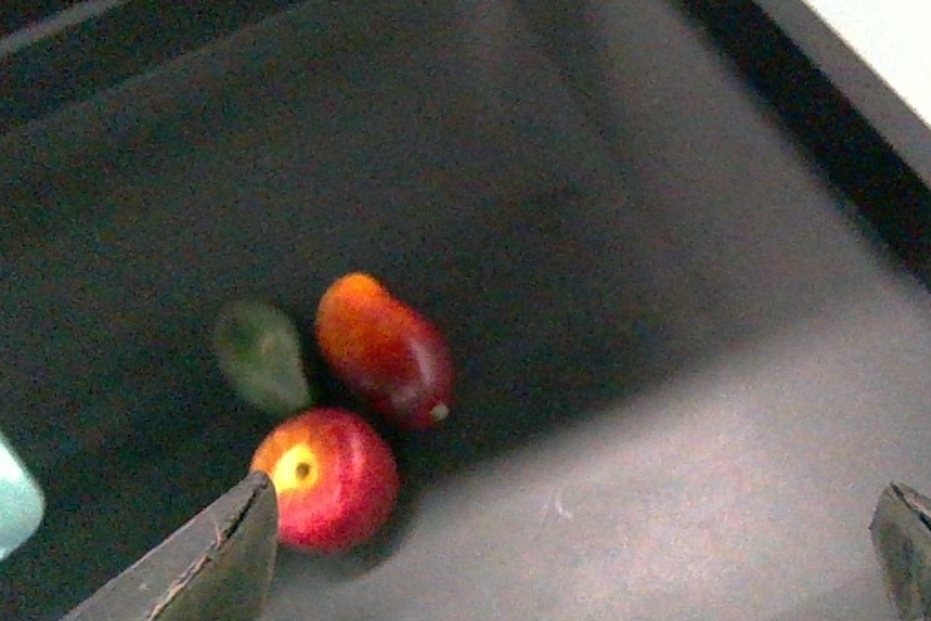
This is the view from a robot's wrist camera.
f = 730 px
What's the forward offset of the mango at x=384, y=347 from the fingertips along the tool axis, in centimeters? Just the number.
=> 29.0
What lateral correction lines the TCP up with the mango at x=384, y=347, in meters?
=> left by 0.085
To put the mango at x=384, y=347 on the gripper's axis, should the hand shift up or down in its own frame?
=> down
